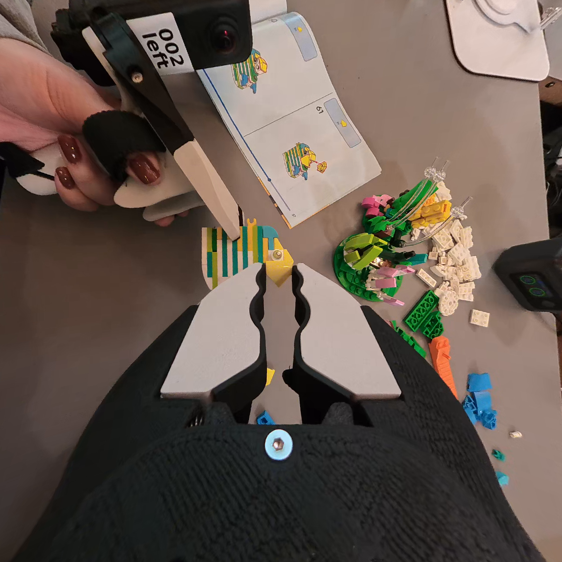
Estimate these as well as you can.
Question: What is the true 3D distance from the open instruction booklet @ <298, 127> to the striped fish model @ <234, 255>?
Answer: 17.3 centimetres

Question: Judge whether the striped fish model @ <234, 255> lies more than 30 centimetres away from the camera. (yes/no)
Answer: No

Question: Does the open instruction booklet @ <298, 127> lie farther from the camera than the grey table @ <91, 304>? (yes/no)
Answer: Yes

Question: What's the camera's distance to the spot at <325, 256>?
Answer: 23.5 centimetres

